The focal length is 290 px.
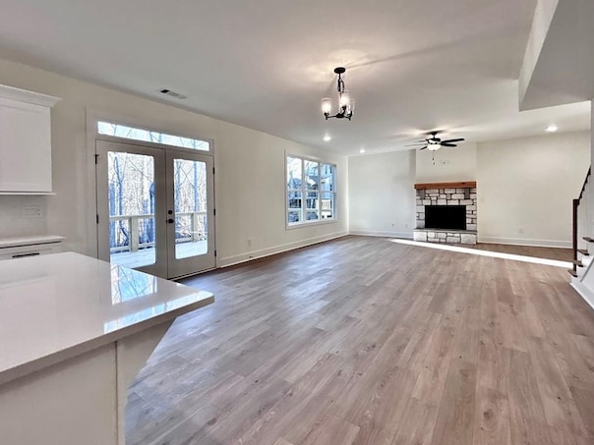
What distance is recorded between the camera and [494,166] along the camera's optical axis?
7479 mm

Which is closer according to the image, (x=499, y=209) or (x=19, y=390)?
(x=19, y=390)

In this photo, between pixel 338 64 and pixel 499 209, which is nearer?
pixel 338 64

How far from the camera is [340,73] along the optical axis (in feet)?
10.6

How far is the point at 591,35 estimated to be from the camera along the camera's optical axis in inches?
80.6

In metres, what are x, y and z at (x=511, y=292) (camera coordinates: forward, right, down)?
(3.73, 2.75, 0.89)

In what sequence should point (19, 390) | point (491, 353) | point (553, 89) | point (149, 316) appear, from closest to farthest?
point (19, 390) → point (149, 316) → point (491, 353) → point (553, 89)

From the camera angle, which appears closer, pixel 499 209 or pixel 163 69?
pixel 163 69

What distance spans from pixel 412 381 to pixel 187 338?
184 centimetres

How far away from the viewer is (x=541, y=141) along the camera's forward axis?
270 inches

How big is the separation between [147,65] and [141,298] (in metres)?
3.05

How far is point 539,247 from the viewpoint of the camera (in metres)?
6.89

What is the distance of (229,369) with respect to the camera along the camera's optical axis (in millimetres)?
2077

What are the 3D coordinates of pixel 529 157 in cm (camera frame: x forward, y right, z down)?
(702, 558, -156)

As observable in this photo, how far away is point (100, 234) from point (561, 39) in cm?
484

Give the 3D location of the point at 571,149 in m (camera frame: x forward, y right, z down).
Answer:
(6.55, 6.16, -1.63)

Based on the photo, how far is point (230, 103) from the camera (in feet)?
14.1

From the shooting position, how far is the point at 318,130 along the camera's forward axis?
5.96 meters

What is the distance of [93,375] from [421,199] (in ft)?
29.0

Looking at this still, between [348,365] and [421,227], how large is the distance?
23.4ft

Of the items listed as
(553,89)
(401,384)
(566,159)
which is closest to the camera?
(401,384)

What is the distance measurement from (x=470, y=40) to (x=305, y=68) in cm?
158

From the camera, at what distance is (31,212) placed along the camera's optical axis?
3126mm
